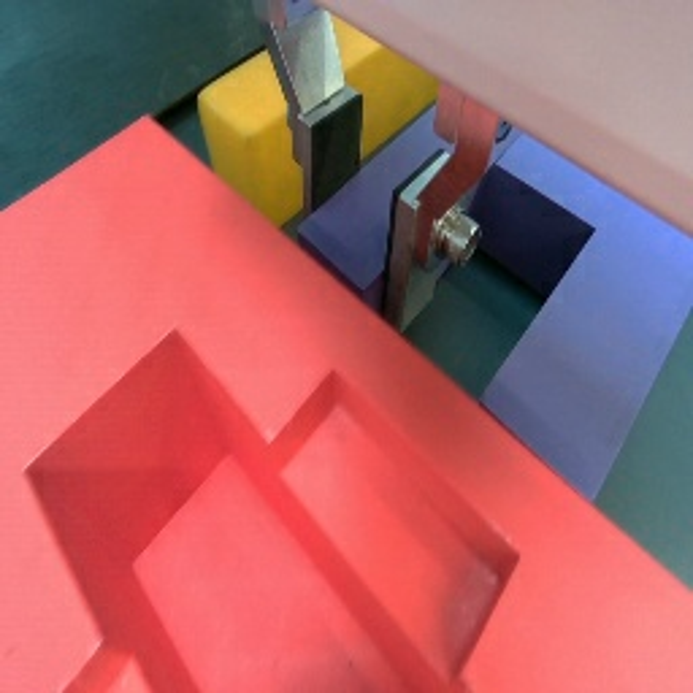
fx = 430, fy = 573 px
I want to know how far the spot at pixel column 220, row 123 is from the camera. I'd say 165 millimetres.
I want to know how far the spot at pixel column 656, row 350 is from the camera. I'd say 113 millimetres.
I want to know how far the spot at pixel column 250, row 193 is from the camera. I'd say 173 millimetres.
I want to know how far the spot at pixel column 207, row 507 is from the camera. I'd say 122 millimetres.
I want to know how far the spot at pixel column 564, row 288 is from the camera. I'd say 122 millimetres.
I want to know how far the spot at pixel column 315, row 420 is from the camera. I'd say 88 millimetres.
